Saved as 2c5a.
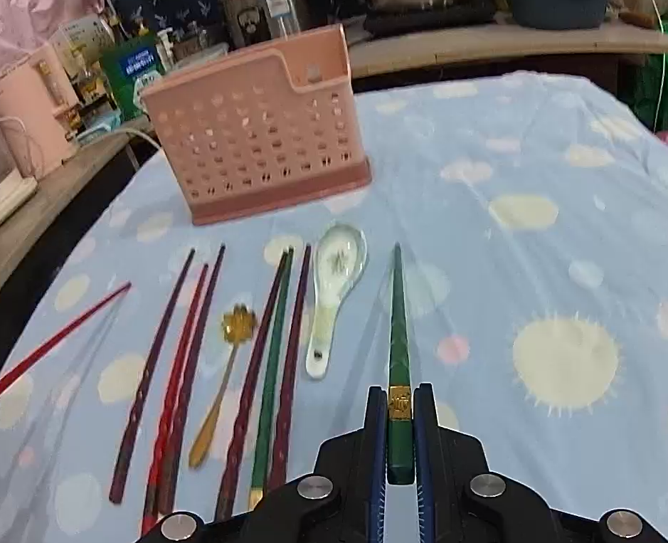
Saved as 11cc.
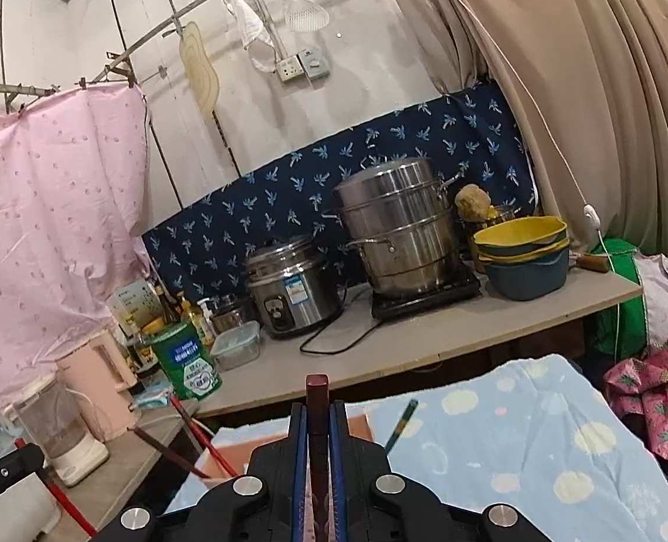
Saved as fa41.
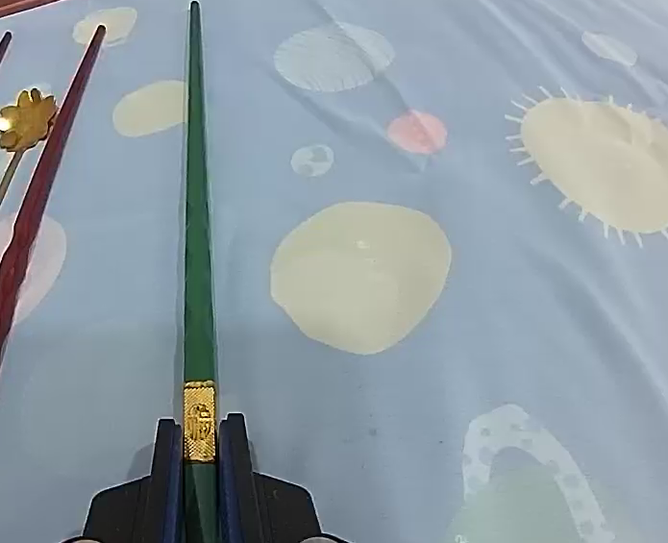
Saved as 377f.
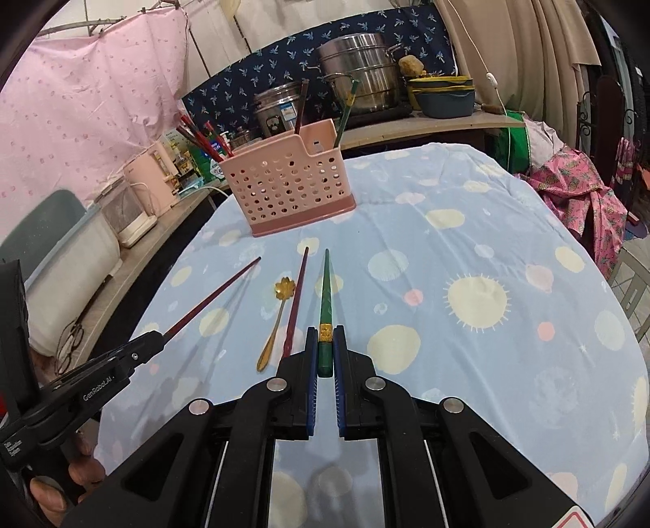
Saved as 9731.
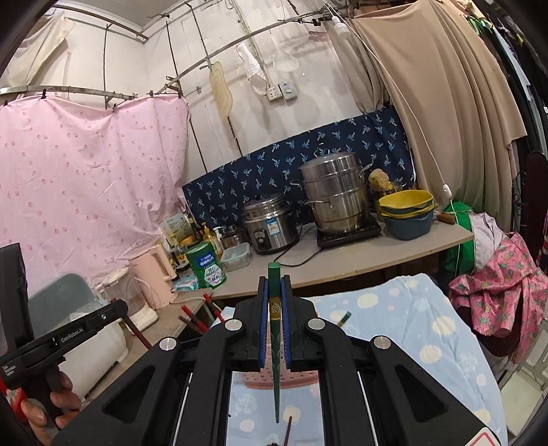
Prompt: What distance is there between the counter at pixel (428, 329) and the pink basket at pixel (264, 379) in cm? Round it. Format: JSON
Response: {"value_cm": 37}

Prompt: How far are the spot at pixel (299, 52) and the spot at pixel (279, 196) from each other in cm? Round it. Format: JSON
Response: {"value_cm": 99}

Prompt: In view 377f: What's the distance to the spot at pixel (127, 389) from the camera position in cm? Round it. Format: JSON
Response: {"value_cm": 25}

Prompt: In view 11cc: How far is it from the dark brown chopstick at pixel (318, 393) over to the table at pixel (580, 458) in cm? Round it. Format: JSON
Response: {"value_cm": 41}

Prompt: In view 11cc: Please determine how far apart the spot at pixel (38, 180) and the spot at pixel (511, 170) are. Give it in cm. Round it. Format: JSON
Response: {"value_cm": 151}

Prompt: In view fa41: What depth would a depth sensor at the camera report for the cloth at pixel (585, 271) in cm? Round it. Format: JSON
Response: {"value_cm": 15}

